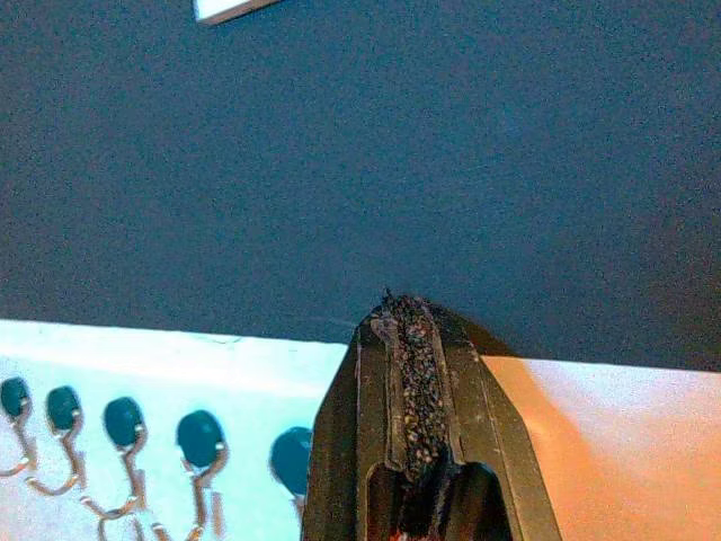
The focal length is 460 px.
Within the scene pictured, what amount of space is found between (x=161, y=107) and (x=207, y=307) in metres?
0.070

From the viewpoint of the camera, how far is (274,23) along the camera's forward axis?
13.1 cm

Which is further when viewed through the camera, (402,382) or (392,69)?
(392,69)

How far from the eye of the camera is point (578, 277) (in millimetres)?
98

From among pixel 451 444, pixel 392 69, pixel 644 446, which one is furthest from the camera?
pixel 392 69

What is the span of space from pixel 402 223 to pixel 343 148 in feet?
0.090

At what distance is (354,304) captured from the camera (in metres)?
0.125

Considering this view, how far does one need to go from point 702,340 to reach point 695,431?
0.72 inches

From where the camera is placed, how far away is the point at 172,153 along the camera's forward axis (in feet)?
0.503

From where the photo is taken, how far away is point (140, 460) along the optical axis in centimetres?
15.7

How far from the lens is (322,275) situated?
0.128 meters

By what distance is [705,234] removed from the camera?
0.289ft

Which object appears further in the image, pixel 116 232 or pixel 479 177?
pixel 116 232

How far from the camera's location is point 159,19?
151 millimetres

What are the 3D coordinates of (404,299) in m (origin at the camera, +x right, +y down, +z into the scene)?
(0.011, 0.009, 0.104)

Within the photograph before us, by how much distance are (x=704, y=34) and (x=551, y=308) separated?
0.061 meters

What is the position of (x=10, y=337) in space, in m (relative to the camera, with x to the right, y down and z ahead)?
(-0.147, 0.033, 0.190)

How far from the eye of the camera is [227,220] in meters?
0.144

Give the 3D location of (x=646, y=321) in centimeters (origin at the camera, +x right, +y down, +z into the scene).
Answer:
(6.0, 1.3, 9.3)

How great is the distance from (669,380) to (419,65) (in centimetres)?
9.0

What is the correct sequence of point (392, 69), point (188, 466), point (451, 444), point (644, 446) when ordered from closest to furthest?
point (451, 444), point (644, 446), point (392, 69), point (188, 466)

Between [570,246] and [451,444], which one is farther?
[570,246]
